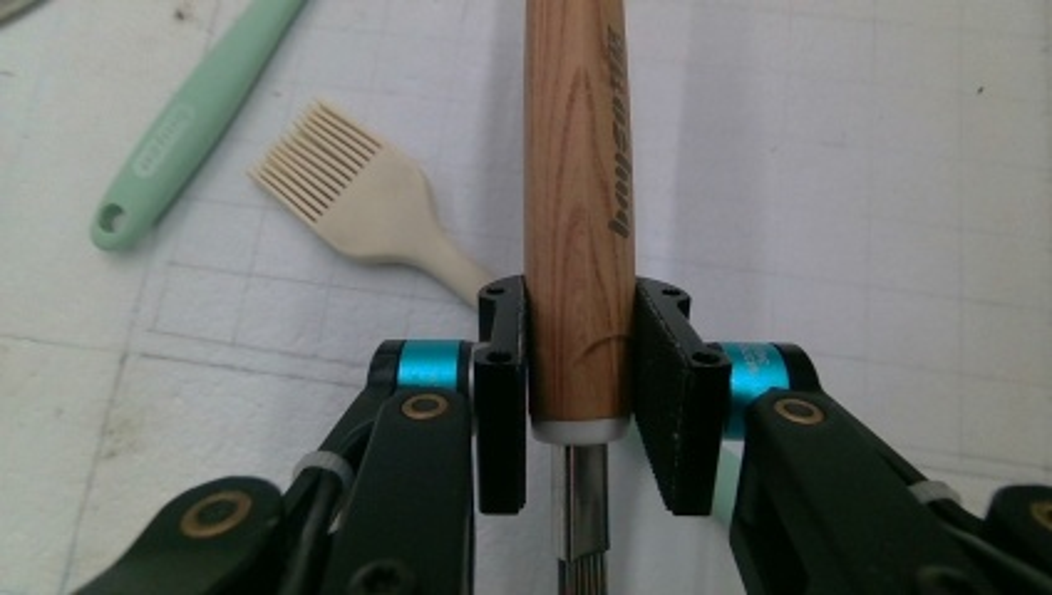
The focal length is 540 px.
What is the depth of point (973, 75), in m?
0.149
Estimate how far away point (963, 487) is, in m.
0.131
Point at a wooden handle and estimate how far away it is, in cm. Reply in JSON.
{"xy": [579, 187], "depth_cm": 9.0}
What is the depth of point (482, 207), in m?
0.150
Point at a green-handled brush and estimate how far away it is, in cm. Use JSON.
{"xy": [197, 125], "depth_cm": 15.2}
